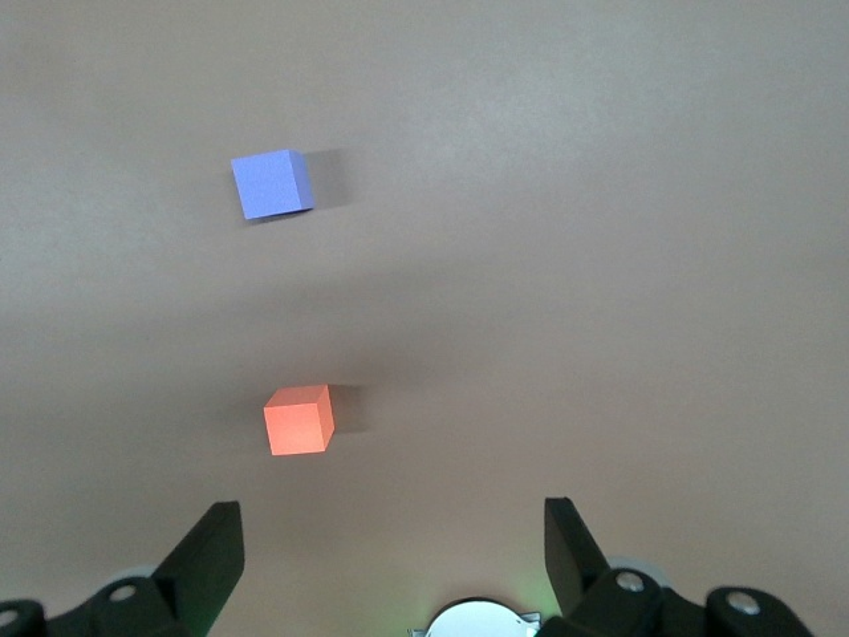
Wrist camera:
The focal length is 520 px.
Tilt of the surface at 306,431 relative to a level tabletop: 1 deg
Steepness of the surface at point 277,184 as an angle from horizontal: 1 deg
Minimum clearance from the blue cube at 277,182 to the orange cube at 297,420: 20.2 cm
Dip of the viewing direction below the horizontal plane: 76 deg
